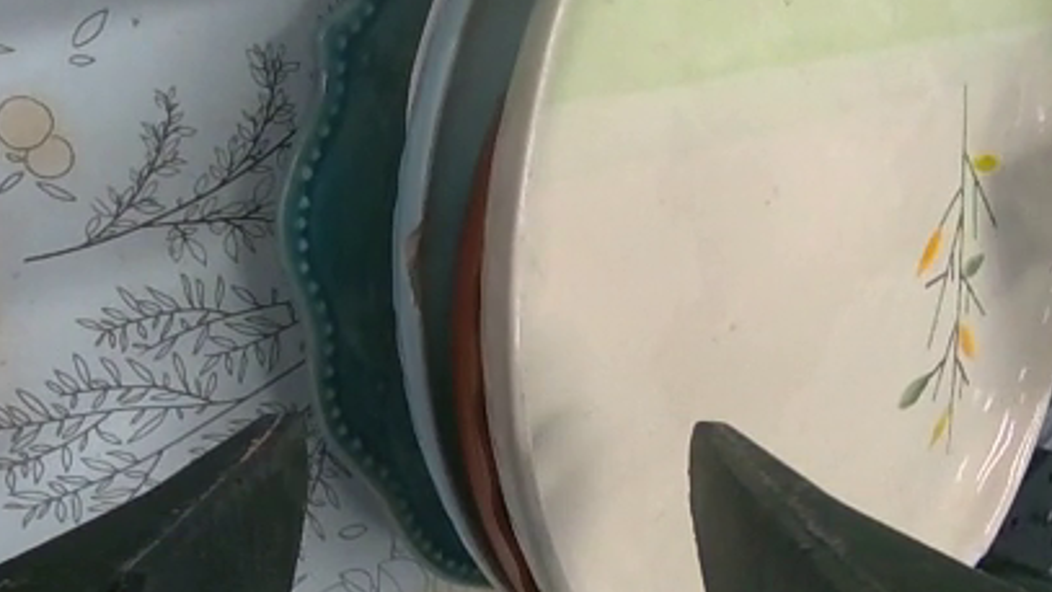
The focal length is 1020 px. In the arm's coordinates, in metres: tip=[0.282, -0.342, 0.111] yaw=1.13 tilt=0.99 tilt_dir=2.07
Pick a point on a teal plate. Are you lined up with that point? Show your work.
Teal plate: at (345, 179)
Spot straight below the gripper: (482, 438)
Gap right in the picture ≈ 0.014 m, ignoring height (the point only appears left of the landing spot because of the viewpoint)
Gap up in the picture ≈ 0.038 m
Picture right, in the arm's axes = (cos(yaw), sin(yaw)) = (cos(1.13), sin(1.13)) = (0.427, 0.904)
Picture up, in the arm's axes = (-sin(yaw), cos(yaw)) = (-0.904, 0.427)
Move = gap right × picture right + gap up × picture up = 0.014 × (0.427, 0.904) + 0.038 × (-0.904, 0.427) = (-0.028, 0.029) m
Goal = tip + move = (0.282, -0.342) + (-0.028, 0.029) = (0.254, -0.313) m
Length of the move = √((-0.028)² + 0.029²) = 0.040 m
Lined up (within 0.02 m)? 0.040 ≥ 0.02, so no
